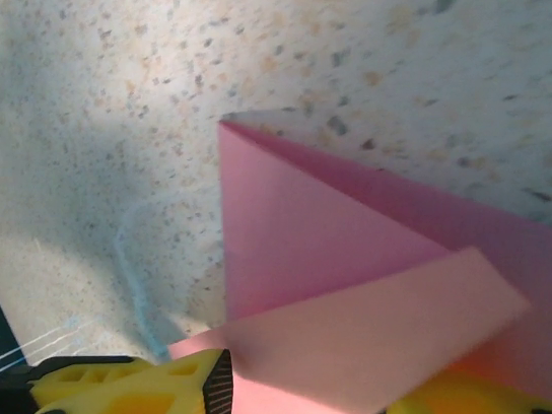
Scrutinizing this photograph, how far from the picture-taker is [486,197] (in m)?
0.07

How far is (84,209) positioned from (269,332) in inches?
5.28

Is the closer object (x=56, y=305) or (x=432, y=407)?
(x=432, y=407)

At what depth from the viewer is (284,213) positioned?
0.10 metres

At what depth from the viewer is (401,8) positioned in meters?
0.07

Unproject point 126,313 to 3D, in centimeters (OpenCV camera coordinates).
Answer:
(-7.8, 5.6, 20.9)

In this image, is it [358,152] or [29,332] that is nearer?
[358,152]

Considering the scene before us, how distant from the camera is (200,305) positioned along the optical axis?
0.486 ft

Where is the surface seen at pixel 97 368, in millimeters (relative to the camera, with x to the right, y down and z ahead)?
(-76, 69, 169)

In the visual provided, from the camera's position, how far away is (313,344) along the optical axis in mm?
95

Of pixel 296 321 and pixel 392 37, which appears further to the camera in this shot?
pixel 296 321

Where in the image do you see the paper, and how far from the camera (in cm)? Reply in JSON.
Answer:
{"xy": [349, 309], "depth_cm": 8.7}

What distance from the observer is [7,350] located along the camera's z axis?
1.871 feet

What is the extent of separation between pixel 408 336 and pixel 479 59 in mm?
52

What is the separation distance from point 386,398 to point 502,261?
32 mm

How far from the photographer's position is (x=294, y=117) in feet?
0.29

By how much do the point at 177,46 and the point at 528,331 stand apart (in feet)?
0.34

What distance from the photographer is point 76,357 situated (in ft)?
0.58
